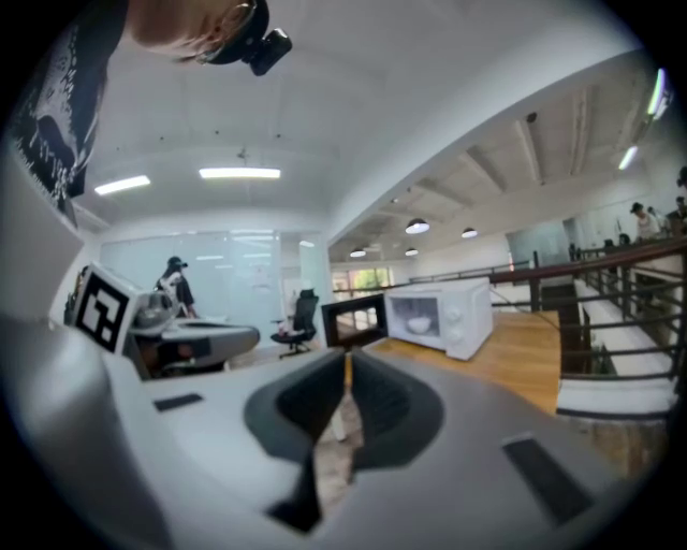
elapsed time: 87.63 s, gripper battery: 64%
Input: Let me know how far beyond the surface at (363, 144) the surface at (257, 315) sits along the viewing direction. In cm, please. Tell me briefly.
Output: by 76 cm
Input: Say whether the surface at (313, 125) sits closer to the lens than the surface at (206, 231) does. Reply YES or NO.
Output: YES.
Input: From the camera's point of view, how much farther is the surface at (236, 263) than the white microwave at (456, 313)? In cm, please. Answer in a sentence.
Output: Depth difference is 238 cm.
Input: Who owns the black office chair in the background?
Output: I can't tell from the photo who owns the chair.
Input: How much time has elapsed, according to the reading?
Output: The elapsed time is 87.63 s.
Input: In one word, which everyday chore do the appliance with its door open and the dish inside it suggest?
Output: Heating
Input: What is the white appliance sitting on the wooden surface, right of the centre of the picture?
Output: A microwave
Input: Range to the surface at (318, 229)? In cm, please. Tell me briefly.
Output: Estimated at 357 cm.
